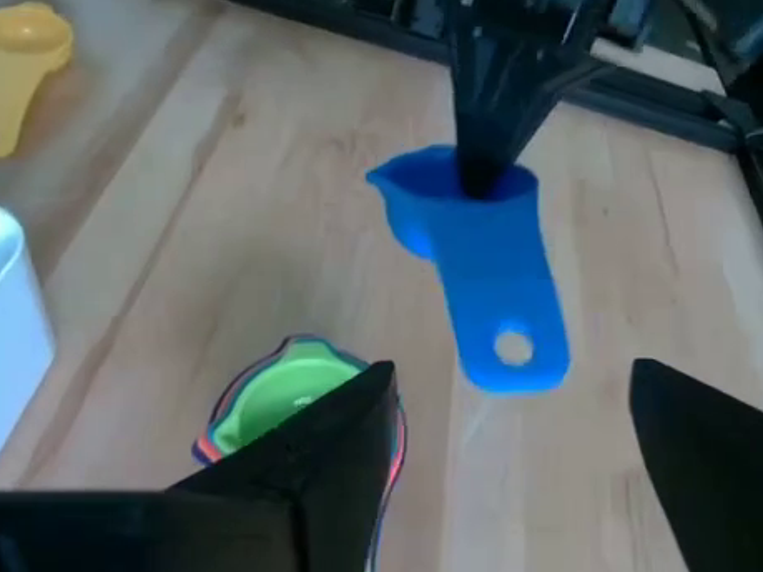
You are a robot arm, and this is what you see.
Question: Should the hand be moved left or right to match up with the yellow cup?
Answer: Left

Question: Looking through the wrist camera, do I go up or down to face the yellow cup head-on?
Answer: Up

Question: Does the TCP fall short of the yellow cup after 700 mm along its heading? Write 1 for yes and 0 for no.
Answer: 0

